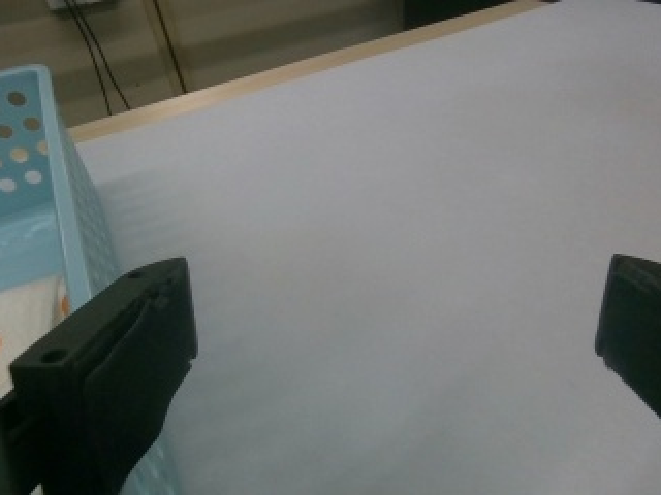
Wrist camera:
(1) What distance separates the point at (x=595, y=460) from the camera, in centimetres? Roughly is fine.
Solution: Close to 15 centimetres.
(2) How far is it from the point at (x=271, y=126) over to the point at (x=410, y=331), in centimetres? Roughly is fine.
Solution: approx 23 centimetres
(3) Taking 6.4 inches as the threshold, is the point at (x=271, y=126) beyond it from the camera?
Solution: yes
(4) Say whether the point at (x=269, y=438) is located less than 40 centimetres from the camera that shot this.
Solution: yes
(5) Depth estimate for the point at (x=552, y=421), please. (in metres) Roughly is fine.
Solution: Roughly 0.16 metres from the viewpoint.
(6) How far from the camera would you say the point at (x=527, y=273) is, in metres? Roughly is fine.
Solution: Around 0.21 metres.
